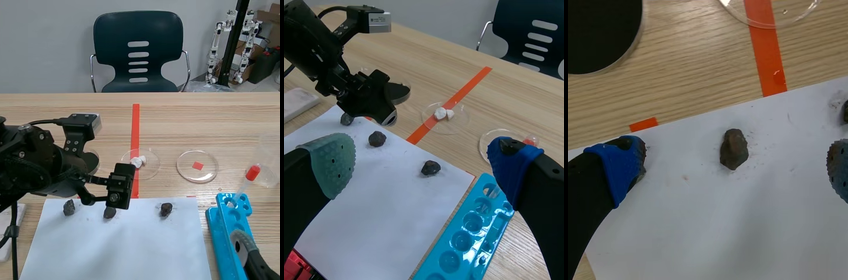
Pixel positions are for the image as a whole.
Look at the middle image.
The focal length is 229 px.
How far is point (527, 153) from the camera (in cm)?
9.8
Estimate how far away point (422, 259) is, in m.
0.269
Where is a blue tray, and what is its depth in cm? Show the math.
Pixel: (470, 233)
Edges: (448, 225), (493, 255)
Apparent span = √((493 - 448)² + (255 - 225)²) = 54 px
Physical span ≈ 6.2 cm
Distance = focal length · physical span / apparent span = 229 · 6.2 / 54 = 26.3 cm
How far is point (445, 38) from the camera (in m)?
1.264
